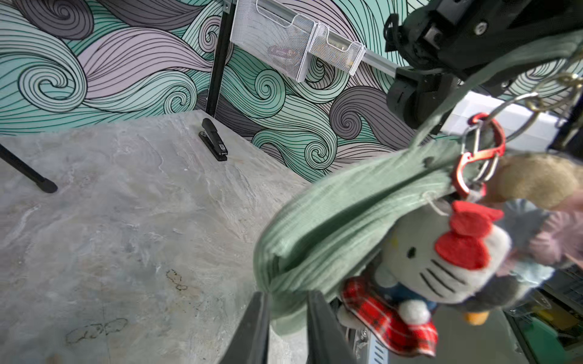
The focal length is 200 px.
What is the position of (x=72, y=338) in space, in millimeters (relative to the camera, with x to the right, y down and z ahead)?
(-267, 178, 252)

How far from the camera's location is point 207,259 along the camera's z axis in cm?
39.4

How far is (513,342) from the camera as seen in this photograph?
576 millimetres

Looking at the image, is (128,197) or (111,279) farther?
(128,197)

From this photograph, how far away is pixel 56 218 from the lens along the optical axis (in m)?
0.340

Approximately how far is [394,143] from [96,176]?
2.631 ft

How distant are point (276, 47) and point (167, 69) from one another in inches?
14.02

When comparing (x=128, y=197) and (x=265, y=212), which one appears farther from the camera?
(x=265, y=212)

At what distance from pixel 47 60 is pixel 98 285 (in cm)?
46.4

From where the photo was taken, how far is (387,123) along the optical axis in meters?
0.659

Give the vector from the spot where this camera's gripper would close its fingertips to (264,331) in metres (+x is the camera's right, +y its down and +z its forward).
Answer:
(-0.009, 0.000, -0.021)

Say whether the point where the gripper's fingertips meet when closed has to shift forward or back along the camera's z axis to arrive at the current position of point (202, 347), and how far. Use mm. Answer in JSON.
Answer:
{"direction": "forward", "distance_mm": 201}

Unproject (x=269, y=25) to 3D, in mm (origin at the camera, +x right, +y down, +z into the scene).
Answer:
(-55, -451, 612)

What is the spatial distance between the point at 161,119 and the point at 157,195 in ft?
1.098

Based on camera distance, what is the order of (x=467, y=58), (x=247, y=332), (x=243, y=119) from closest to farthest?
(x=247, y=332), (x=467, y=58), (x=243, y=119)

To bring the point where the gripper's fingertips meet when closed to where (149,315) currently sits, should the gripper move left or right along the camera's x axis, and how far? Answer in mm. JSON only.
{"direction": "left", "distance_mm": 202}

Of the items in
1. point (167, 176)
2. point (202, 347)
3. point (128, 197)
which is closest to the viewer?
point (202, 347)

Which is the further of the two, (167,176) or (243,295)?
(167,176)

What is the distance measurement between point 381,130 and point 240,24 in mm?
555

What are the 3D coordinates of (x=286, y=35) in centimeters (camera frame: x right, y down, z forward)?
(-0.4, -41.5, 60.1)

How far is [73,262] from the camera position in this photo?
0.307 meters

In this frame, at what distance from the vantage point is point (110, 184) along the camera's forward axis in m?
0.428

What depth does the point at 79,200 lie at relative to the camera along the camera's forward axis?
0.377 m

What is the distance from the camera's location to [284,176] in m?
0.720

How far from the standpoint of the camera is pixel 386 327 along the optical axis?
142mm

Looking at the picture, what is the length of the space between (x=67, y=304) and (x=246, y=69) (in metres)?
0.768

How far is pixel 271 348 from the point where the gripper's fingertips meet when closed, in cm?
30.6
